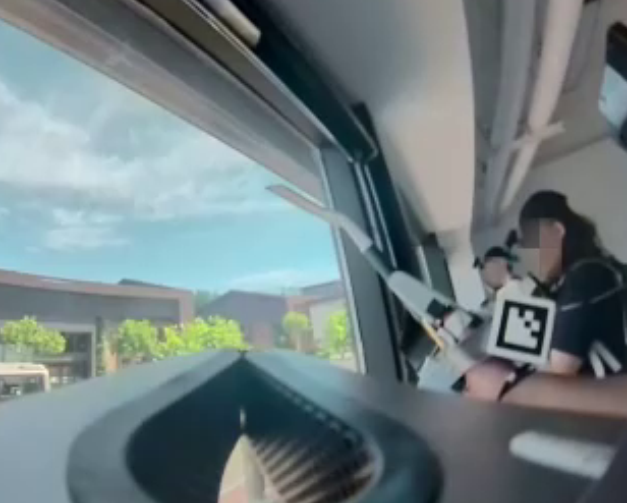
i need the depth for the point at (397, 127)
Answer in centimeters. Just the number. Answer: 74.6
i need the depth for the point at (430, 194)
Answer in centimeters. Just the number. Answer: 127.1
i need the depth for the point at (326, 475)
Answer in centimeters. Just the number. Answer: 7.8
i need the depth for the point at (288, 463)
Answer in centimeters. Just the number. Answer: 9.1
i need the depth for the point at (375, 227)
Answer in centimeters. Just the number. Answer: 58.2
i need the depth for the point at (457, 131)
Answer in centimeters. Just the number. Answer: 81.4
